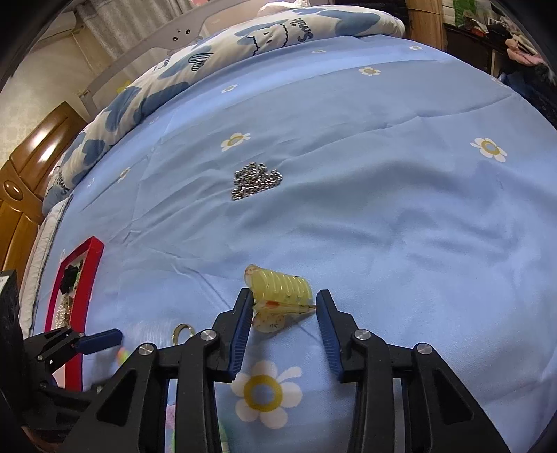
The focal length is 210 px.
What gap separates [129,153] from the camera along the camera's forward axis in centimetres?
47.0

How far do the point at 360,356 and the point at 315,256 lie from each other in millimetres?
88

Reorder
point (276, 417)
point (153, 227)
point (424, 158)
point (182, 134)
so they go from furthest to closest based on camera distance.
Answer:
point (182, 134)
point (153, 227)
point (424, 158)
point (276, 417)

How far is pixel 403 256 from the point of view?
128 mm

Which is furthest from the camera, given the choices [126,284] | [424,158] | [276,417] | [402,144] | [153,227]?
[153,227]

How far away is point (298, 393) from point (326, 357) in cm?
2.8

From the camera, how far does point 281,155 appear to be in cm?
23.0

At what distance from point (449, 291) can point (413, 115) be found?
22.4cm

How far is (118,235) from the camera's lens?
26.8 centimetres

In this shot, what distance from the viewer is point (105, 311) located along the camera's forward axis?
0.638 ft

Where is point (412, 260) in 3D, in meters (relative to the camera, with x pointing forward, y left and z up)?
(0.124, -0.086, -0.014)

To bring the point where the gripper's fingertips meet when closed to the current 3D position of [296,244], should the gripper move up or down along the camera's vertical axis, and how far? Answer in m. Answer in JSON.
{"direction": "up", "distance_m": 0.033}

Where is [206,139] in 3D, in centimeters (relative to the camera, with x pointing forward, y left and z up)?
(31.1, 12.7, 16.4)

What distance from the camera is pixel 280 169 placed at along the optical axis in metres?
0.216

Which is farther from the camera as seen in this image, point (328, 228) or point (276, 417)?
point (328, 228)

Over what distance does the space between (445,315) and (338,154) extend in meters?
0.174

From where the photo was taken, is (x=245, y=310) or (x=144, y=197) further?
(x=144, y=197)

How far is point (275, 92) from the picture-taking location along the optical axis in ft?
1.115

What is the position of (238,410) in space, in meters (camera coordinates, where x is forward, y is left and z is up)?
(0.104, 0.029, -0.110)

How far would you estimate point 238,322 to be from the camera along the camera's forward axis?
0.090 metres

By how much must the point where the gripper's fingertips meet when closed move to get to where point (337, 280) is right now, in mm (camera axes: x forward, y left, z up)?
(7, -34, 10)

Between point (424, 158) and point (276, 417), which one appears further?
point (424, 158)

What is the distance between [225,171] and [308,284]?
0.584 ft

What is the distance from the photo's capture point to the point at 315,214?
6.63 inches

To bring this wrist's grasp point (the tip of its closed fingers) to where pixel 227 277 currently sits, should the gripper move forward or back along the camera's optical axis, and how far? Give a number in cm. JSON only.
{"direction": "forward", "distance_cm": 3.7}

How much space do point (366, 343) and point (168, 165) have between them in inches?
14.52

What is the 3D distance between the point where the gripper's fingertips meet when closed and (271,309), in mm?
20
